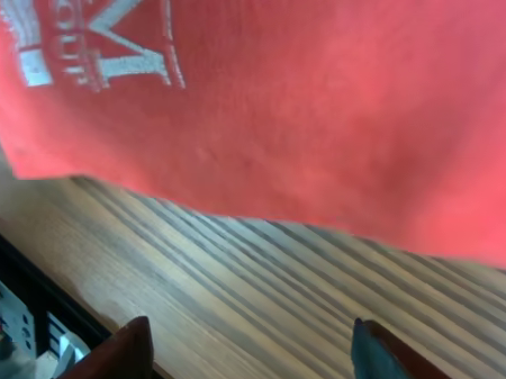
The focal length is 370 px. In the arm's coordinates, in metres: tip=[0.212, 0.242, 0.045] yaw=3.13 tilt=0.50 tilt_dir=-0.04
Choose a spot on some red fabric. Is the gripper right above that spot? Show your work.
Red fabric: at (407, 122)
Going straight down, the gripper lands at: (331, 240)
Error right in the picture ≈ 0.020 m
Error up in the picture ≈ 0.048 m
Picture right, in the arm's axes = (cos(yaw), sin(yaw)) = (cos(3.13), sin(3.13)) = (-1.000, 0.012)
Picture up, in the arm's axes = (-sin(yaw), cos(yaw)) = (-0.012, -1.000)
Move = error right × picture right + error up × picture up = 0.020 × (-1.000, 0.012) + 0.048 × (-0.012, -1.000) = (-0.021, -0.048) m
Target = tip + move = (0.212, 0.242) + (-0.021, -0.048) = (0.191, 0.194) m
Length of the move = √((-0.021)² + (-0.048)²) = 0.052 m
Lined up (within 0.02 m)? 0.052 ≥ 0.02, so no
